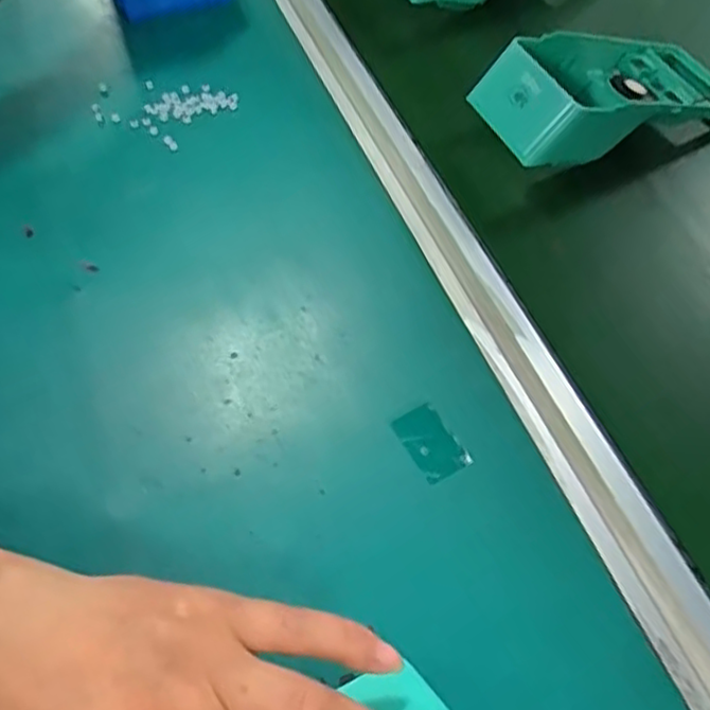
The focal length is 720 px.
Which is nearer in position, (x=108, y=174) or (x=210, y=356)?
(x=210, y=356)

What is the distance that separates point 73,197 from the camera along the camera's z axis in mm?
451

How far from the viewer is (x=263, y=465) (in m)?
0.350

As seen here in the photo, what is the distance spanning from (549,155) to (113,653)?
37.0 cm

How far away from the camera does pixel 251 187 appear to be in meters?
0.456

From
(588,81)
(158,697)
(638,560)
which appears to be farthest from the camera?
(588,81)

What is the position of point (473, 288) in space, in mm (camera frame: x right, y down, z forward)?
(68, -38, 416)

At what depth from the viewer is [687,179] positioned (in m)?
1.579

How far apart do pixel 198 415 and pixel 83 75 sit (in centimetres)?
30.9

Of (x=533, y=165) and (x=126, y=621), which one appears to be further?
(x=533, y=165)

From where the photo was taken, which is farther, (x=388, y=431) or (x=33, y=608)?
(x=388, y=431)

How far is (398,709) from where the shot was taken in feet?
0.813

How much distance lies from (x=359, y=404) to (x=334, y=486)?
4.6cm

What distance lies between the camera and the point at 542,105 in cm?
44.4

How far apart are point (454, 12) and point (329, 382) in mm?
352

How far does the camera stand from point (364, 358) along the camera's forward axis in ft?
1.266

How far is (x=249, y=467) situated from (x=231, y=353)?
66 millimetres

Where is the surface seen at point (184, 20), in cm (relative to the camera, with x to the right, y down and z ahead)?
(-13.1, -25.6, 55.7)

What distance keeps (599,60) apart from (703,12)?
1.062 meters

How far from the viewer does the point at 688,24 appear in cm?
136.2

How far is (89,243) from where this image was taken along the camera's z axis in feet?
1.406

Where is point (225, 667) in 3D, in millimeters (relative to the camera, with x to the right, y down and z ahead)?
(-40, 96, 220)

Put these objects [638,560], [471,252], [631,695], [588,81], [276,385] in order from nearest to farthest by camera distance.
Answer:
[631,695], [638,560], [276,385], [471,252], [588,81]
